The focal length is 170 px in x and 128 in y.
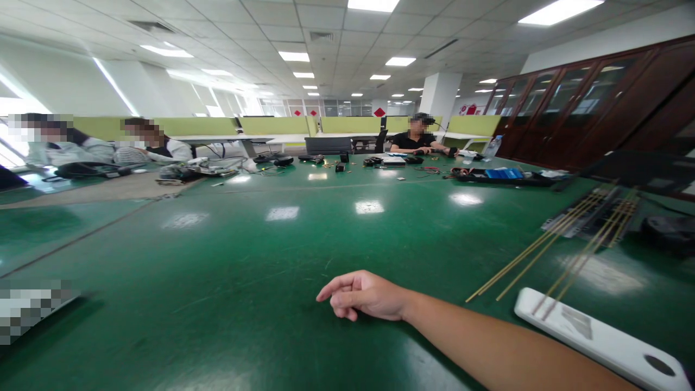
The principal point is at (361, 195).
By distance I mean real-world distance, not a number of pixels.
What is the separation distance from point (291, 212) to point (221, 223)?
212 mm

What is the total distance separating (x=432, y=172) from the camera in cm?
101.7

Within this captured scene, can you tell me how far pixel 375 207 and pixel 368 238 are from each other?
192mm

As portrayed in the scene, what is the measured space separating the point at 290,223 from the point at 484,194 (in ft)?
2.55

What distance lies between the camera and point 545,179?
2.752ft

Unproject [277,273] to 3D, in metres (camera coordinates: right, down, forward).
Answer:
(-0.178, 0.219, 0.359)

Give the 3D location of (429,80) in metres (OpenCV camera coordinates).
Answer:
(1.960, -4.348, 4.765)

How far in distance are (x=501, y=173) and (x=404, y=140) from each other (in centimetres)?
116.4

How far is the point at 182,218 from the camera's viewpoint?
0.56 meters

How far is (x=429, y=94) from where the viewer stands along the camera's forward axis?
16.822 feet

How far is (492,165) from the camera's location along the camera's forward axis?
4.051 ft

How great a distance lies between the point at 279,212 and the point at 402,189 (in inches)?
21.02

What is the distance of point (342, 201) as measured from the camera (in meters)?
0.67

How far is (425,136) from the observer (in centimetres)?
168.2

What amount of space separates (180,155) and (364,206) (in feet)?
7.00

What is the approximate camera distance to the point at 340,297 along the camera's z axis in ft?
0.73

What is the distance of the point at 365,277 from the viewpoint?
27.7 centimetres

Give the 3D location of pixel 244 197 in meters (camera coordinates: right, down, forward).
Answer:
(-0.492, 0.007, 0.711)
